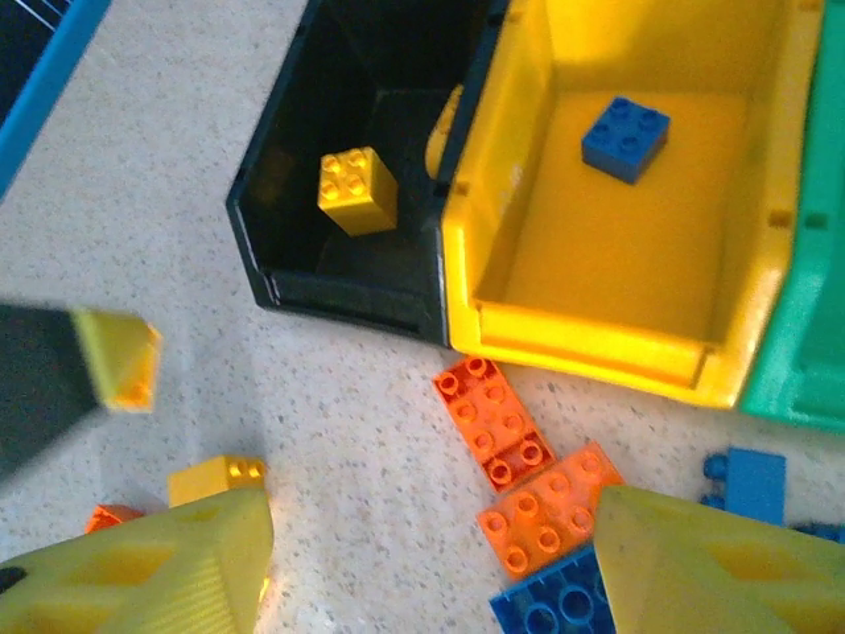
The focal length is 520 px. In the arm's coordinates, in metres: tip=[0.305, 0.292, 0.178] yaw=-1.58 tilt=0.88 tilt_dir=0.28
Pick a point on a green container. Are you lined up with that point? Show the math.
Green container: pixel (796, 383)
Going straight down, the gripper lands at: (542, 517)
Offset right in the picture ≈ 0.098 m
Offset up in the picture ≈ 0.043 m
Picture right, in the arm's axes = (cos(yaw), sin(yaw)) = (cos(-1.58), sin(-1.58)) = (-0.009, -1.000)
Picture up, in the arm's axes = (-sin(yaw), cos(yaw)) = (1.000, -0.009)
Move = offset right × picture right + offset up × picture up = 0.098 × (-0.009, -1.000) + 0.043 × (1.000, -0.009) = (0.042, -0.098) m
Target = tip + move = (0.305, 0.292) + (0.042, -0.098) = (0.347, 0.194) m
Length of the move = √(0.042² + (-0.098)²) = 0.107 m
Lined up (within 0.02 m)? 0.107 ≥ 0.02, so no
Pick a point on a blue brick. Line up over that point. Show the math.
Blue brick: pixel (753, 476)
Going straight down, the gripper lands at: (542, 517)
Offset right in the picture ≈ 0.081 m
Offset up in the picture ≈ 0.014 m
Picture right, in the arm's axes = (cos(yaw), sin(yaw)) = (cos(-1.58), sin(-1.58)) = (-0.009, -1.000)
Picture up, in the arm's axes = (-sin(yaw), cos(yaw)) = (1.000, -0.009)
Move = offset right × picture right + offset up × picture up = 0.081 × (-0.009, -1.000) + 0.014 × (1.000, -0.009) = (0.013, -0.081) m
Target = tip + move = (0.305, 0.292) + (0.013, -0.081) = (0.318, 0.211) m
Length of the move = √(0.013² + (-0.081)²) = 0.082 m
Lined up to begin with (within 0.02 m)? 0.082 ≥ 0.02, so no
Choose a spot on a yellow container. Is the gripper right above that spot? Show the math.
Yellow container: pixel (641, 284)
Going straight down, the gripper lands at: (542, 517)
Offset right in the picture ≈ 0.055 m
Offset up in the picture ≈ 0.107 m
Picture right, in the arm's axes = (cos(yaw), sin(yaw)) = (cos(-1.58), sin(-1.58)) = (-0.009, -1.000)
Picture up, in the arm's axes = (-sin(yaw), cos(yaw)) = (1.000, -0.009)
Move = offset right × picture right + offset up × picture up = 0.055 × (-0.009, -1.000) + 0.107 × (1.000, -0.009) = (0.107, -0.056) m
Target = tip + move = (0.305, 0.292) + (0.107, -0.056) = (0.412, 0.236) m
Length of the move = √(0.107² + (-0.056)²) = 0.121 m
Lined up (within 0.02 m)? 0.121 ≥ 0.02, so no
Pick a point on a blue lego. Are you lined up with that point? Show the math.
Blue lego: pixel (629, 132)
Going straight down, the gripper lands at: (542, 517)
Offset right in the picture ≈ 0.060 m
Offset up in the picture ≈ 0.179 m
Picture right, in the arm's axes = (cos(yaw), sin(yaw)) = (cos(-1.58), sin(-1.58)) = (-0.009, -1.000)
Picture up, in the arm's axes = (-sin(yaw), cos(yaw)) = (1.000, -0.009)
Move = offset right × picture right + offset up × picture up = 0.060 × (-0.009, -1.000) + 0.179 × (1.000, -0.009) = (0.178, -0.062) m
Target = tip + move = (0.305, 0.292) + (0.178, -0.062) = (0.483, 0.230) m
Length of the move = √(0.178² + (-0.062)²) = 0.188 m
Lined up (within 0.02 m)? 0.188 ≥ 0.02, so no
